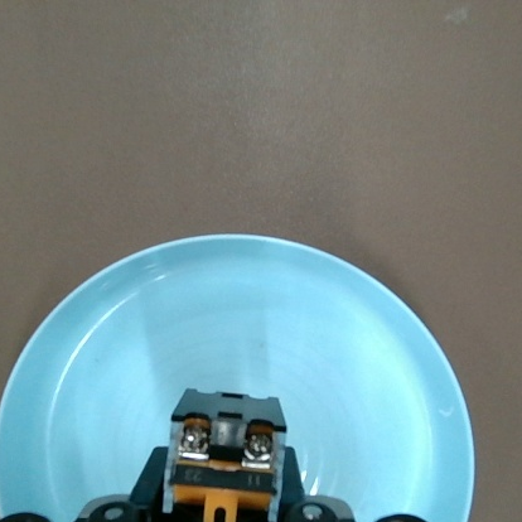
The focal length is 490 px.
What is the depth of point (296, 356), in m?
0.195
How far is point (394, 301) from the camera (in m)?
0.184
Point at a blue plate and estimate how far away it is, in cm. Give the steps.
Location: (256, 315)
Opposite edges: (12, 375), (461, 392)
Size in the image = √((461 - 12)² + (392 - 375)²) = 449 px
True size ≈ 17.1 cm
Depth = focal length · true size / size in the image = 490 · 17.1 / 449 = 18.7 cm
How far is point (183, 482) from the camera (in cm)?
11.2
